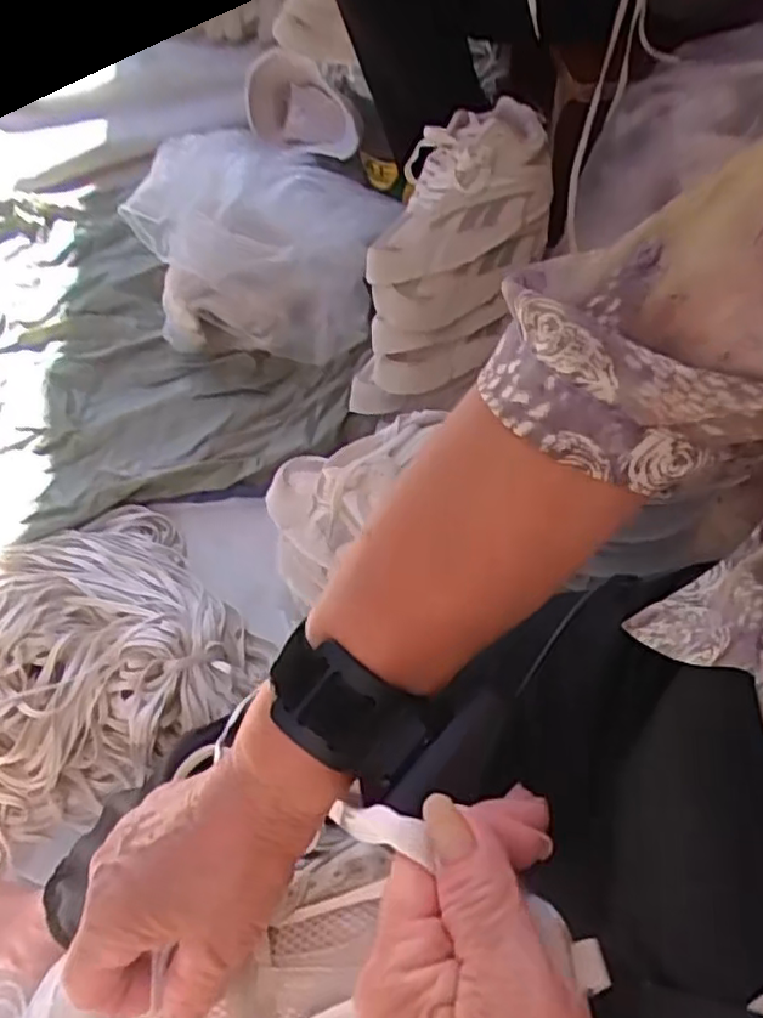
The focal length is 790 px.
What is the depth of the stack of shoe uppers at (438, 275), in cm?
85.1
